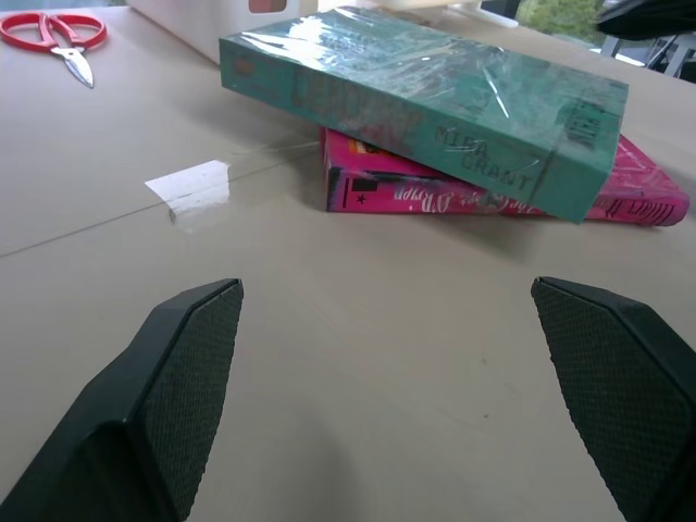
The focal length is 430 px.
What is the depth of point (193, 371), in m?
0.07
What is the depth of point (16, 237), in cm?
20.2
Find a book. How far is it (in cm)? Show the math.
Location: (436, 97)
Edge pixels: (219, 43), (613, 156)
Size in pixels = √((613 − 219)² + (156 − 43)²) = 410 px
Real size ≈ 22.8 cm
Depth = focal length × real size / size in pixels = 430 × 22.8 / 410 = 23.9 cm
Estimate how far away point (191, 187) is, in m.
0.24
